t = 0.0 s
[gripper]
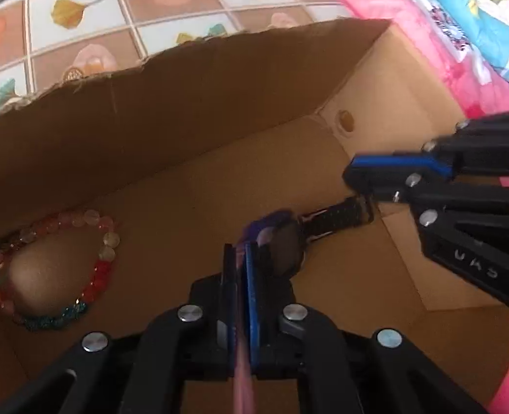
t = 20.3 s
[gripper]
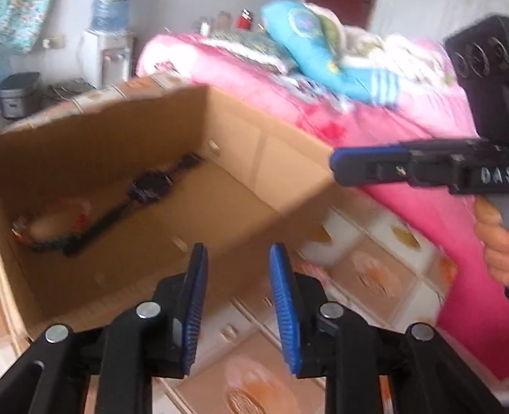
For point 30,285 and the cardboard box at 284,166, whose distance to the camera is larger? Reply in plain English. Looking at point 30,285 and the cardboard box at 284,166, the one further back is the cardboard box at 284,166.
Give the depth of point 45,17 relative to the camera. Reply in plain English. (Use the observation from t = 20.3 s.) Point 45,17 has a depth from the camera of 1198 millimetres.
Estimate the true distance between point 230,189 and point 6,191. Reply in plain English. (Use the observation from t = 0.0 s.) Straight-line distance, point 230,189 to point 6,191: 141 millimetres.
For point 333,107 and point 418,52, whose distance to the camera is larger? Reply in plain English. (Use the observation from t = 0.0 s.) From the camera's viewpoint, the farther of point 333,107 and point 418,52 is point 333,107.
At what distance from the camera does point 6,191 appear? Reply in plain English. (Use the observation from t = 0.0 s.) Measured from the camera, point 6,191 is 105 millimetres away.
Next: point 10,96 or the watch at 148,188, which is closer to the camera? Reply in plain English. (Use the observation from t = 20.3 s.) Looking at point 10,96 and the watch at 148,188, what sits nearer the lens is the watch at 148,188.
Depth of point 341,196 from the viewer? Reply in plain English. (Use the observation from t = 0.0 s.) The range from the camera to point 341,196 is 235 millimetres.
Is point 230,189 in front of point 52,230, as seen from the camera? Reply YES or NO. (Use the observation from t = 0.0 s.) NO.
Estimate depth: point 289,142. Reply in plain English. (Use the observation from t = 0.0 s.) The camera is separated from point 289,142 by 232 millimetres.
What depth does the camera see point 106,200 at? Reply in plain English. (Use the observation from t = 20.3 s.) The distance from the camera to point 106,200 comes out to 323 millimetres.
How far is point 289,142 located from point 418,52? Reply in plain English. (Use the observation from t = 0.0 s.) A straight line from point 289,142 to point 418,52 would be 120 millimetres long.
